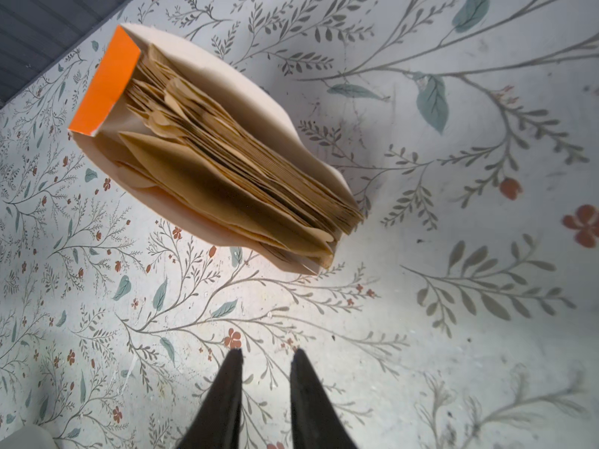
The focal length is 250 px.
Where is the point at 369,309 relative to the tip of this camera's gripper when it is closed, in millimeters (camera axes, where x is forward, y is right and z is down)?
(66, 55, 0)

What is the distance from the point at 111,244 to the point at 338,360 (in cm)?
26.9

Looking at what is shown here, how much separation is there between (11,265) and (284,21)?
0.546m

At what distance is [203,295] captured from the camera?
20.9 centimetres

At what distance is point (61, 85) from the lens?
36.5 centimetres

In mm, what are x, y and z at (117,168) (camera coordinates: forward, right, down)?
(104, -82, -24)

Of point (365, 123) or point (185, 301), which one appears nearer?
point (365, 123)

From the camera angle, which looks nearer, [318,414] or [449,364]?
[318,414]

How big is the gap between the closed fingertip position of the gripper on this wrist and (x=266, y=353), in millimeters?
96

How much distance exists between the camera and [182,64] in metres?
0.101

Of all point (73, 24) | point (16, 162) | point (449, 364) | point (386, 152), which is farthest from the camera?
point (16, 162)

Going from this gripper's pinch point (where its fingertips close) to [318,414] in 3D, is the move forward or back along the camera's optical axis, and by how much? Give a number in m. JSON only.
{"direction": "back", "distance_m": 0.029}

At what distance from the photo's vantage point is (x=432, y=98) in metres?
0.161

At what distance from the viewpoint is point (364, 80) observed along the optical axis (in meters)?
0.177

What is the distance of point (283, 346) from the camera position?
0.584 ft

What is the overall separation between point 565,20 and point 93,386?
45.6 centimetres

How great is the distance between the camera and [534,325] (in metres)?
0.134

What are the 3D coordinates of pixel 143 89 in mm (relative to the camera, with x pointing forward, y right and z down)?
(108, -73, -59)

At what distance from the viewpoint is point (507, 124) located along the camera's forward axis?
0.480 ft

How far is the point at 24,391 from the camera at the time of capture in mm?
306

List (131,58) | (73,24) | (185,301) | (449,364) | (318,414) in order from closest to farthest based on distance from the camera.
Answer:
(318,414) < (131,58) < (449,364) < (185,301) < (73,24)

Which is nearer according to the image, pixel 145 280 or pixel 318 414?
pixel 318 414

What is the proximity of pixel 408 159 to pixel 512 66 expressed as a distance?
0.065 m

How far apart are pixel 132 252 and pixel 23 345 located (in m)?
0.271

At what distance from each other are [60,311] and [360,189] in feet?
1.286

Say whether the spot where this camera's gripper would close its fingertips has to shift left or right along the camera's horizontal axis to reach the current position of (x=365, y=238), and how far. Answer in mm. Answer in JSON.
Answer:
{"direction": "right", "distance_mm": 54}

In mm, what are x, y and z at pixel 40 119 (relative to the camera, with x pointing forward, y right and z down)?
(383, -455, -174)
